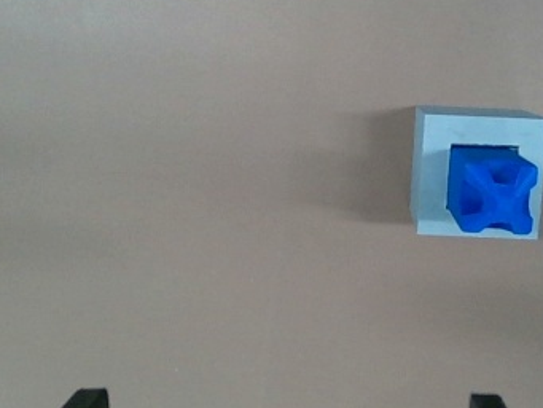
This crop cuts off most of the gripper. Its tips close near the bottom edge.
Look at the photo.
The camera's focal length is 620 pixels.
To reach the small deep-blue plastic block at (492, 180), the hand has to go right.
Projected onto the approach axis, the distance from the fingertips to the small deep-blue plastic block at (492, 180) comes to 26.3 centimeters.
